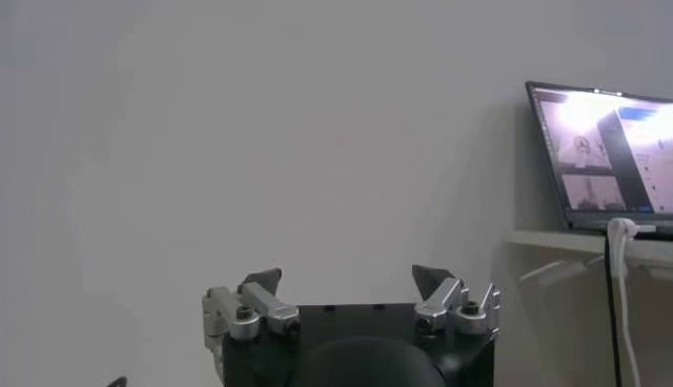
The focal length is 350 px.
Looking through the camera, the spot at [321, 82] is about 540 mm away.
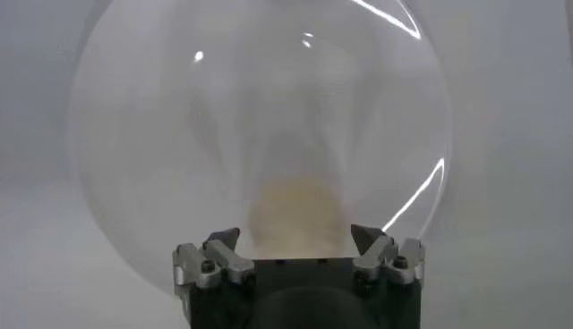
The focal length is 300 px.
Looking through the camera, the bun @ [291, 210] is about 264 mm away.
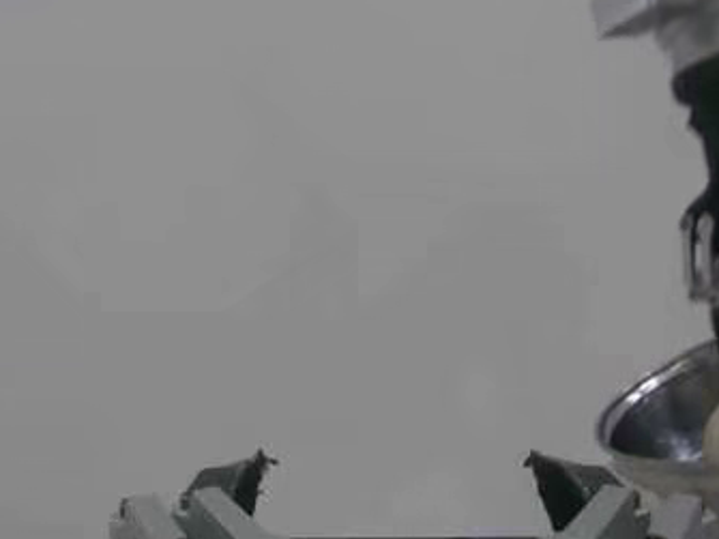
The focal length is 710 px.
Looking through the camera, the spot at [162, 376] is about 679 mm away.
